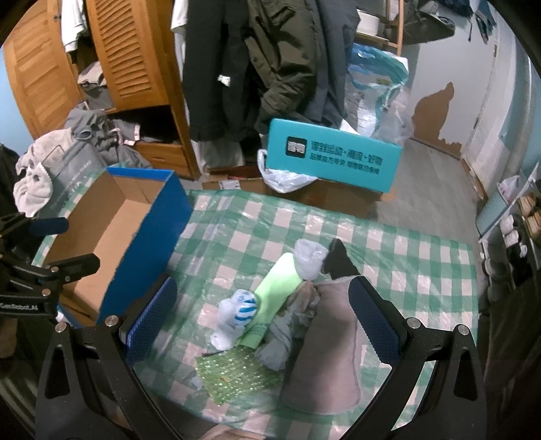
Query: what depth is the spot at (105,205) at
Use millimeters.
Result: 398 millimeters
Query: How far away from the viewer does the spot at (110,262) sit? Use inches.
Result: 13.9 inches
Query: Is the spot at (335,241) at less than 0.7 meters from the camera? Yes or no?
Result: yes
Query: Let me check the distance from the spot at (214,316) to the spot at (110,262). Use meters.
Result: 0.266 meters
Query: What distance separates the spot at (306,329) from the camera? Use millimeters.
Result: 262 millimeters
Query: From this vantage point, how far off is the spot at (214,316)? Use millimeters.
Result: 290 millimeters
